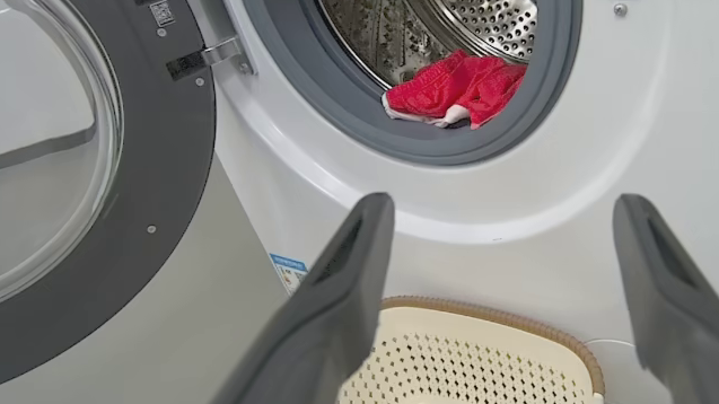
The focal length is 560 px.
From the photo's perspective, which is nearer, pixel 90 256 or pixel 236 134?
pixel 90 256

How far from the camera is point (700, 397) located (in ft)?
0.21

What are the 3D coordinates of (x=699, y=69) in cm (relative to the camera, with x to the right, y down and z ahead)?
(21.4, -8.4, 31.3)

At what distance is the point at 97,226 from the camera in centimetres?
56.9

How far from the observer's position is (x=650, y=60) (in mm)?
346

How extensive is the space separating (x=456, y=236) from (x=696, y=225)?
0.24 metres

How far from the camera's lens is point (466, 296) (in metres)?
0.60

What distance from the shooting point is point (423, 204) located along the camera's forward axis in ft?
1.91

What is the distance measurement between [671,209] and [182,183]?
0.47m

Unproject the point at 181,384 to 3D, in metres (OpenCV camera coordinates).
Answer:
(-0.240, 0.251, 0.851)

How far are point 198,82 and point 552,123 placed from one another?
0.36m

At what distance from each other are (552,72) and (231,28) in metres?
0.35

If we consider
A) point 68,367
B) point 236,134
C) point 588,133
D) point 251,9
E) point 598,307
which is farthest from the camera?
point 68,367

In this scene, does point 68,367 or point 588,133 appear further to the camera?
point 68,367

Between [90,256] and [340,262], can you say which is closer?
[340,262]

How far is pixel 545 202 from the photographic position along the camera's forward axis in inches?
18.73

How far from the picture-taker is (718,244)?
373 mm

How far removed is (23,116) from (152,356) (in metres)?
0.50

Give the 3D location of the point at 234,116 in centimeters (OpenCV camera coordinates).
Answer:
(-13.7, -9.6, 66.1)

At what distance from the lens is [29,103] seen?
52.0cm

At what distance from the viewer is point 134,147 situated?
1.861 feet

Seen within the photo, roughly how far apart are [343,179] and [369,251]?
1.777 ft

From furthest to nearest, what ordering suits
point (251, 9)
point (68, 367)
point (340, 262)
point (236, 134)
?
point (68, 367)
point (236, 134)
point (251, 9)
point (340, 262)
